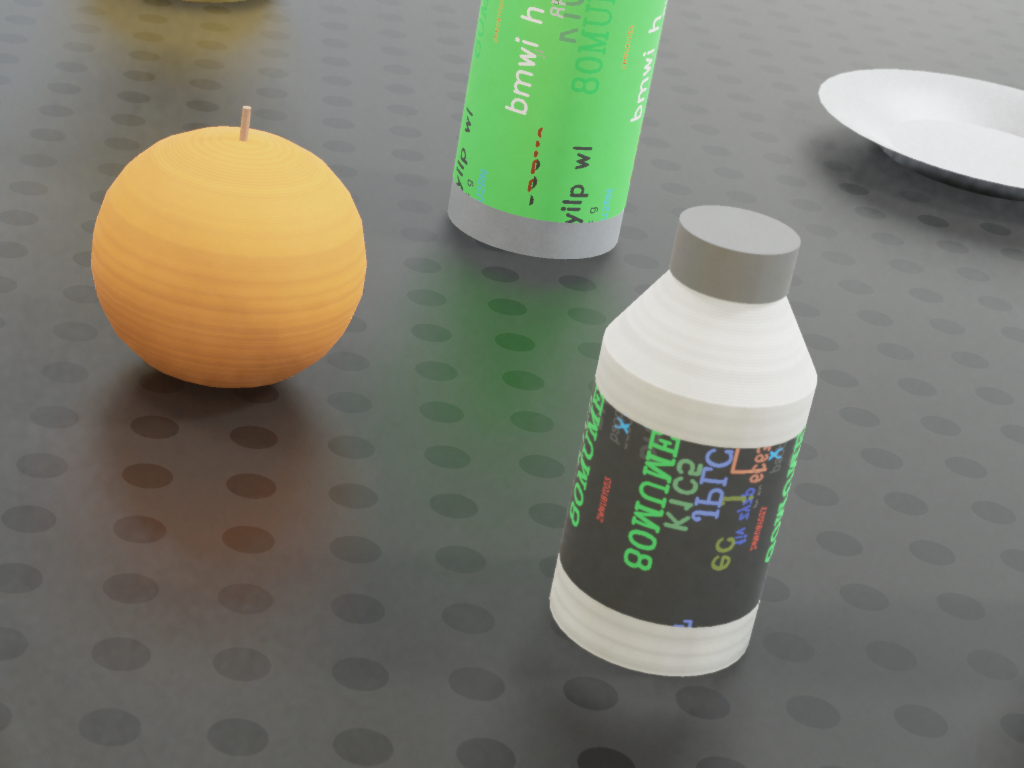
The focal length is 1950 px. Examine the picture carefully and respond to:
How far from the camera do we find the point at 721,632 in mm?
499

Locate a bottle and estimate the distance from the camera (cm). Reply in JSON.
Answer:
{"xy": [688, 453], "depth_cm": 47.2}

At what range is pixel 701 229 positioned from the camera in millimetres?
471

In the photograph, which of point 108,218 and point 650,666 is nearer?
point 650,666

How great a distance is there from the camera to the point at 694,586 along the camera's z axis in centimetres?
48.8

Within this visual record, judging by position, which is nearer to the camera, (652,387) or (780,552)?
(652,387)

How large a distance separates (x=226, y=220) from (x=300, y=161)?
35 millimetres

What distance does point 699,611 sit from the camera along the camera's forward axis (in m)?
0.492

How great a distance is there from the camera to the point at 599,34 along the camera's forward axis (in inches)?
27.65

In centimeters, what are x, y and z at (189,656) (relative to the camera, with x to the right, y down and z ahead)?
(-7.8, 6.6, 47.3)

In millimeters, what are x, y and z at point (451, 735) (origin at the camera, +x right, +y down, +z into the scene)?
(-14, 83, 462)

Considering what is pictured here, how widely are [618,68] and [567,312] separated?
9.3 cm

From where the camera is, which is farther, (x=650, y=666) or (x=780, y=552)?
(x=780, y=552)

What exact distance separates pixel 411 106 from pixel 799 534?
36.4cm

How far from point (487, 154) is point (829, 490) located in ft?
0.665

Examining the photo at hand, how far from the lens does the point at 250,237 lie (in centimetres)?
55.6

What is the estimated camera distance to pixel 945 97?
3.258 ft

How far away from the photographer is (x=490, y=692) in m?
0.480
